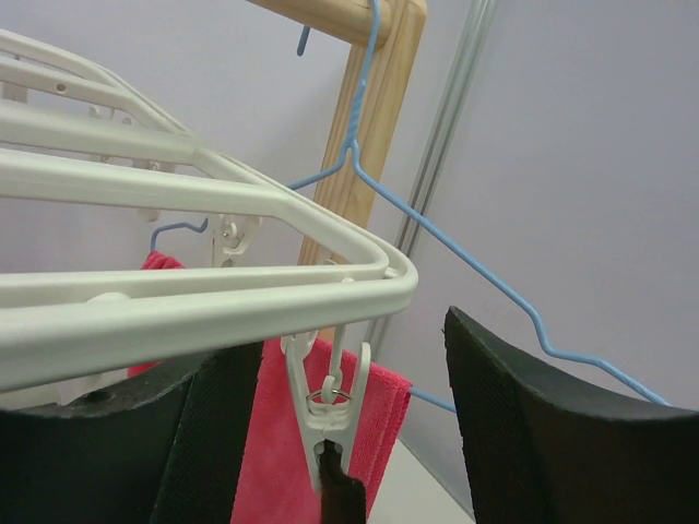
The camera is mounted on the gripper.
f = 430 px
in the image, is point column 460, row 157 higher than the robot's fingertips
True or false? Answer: true
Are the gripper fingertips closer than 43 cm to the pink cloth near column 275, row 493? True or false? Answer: true
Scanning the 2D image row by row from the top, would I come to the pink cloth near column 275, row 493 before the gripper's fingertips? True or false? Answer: false
